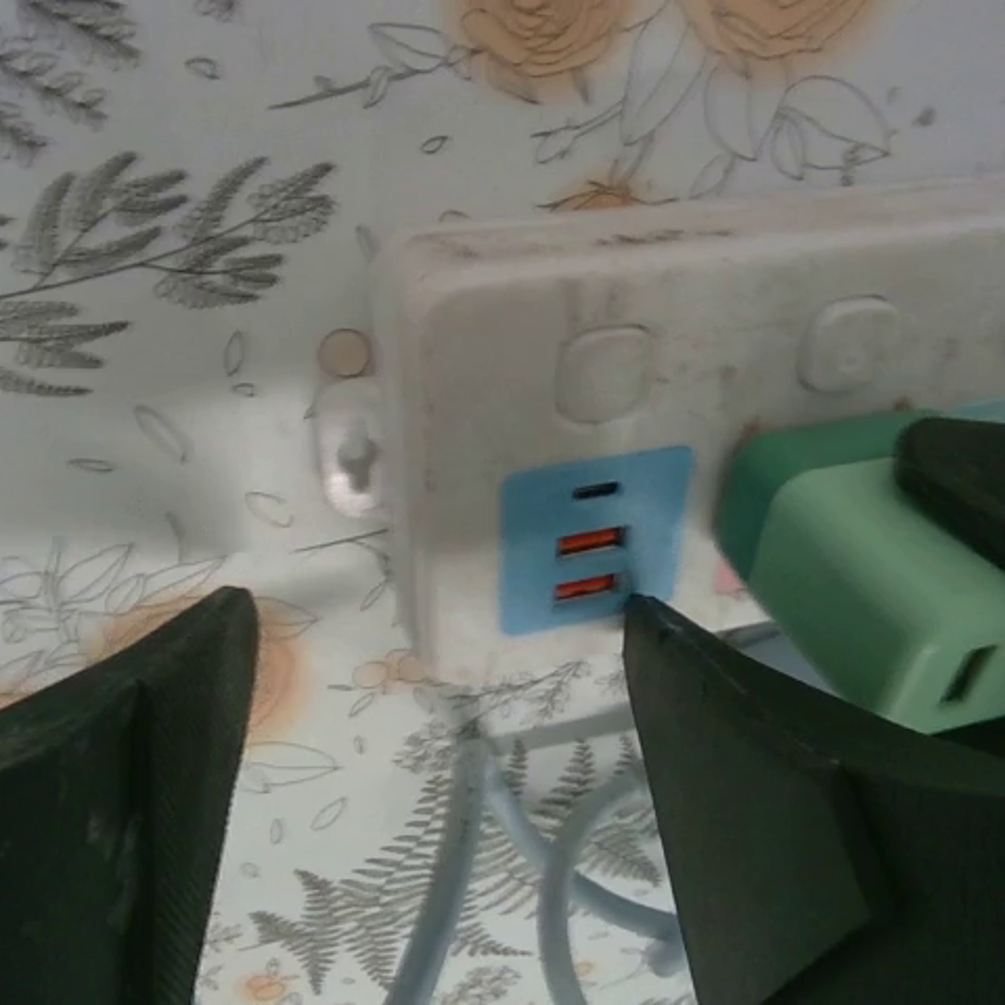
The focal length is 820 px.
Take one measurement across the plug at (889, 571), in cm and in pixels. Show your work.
Real size ~ 5.1 cm
Endpoints: (784, 432), (999, 716)
Size in pixels = sqrt((999 - 784)**2 + (716 - 432)**2) = 356 px
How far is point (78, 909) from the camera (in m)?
0.076
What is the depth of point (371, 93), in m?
0.125
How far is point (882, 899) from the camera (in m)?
0.061
